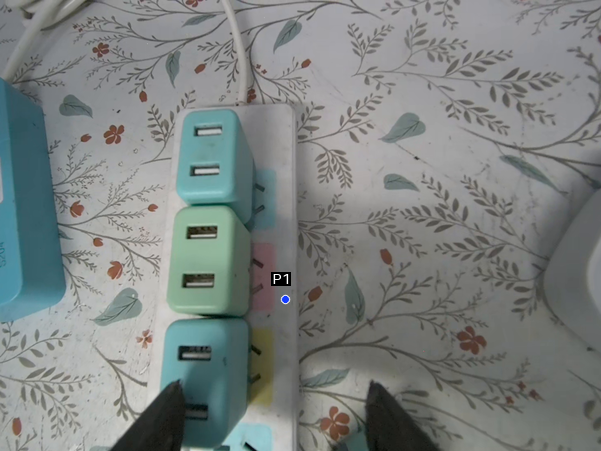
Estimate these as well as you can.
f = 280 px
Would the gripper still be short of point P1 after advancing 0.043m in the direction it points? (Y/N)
Y
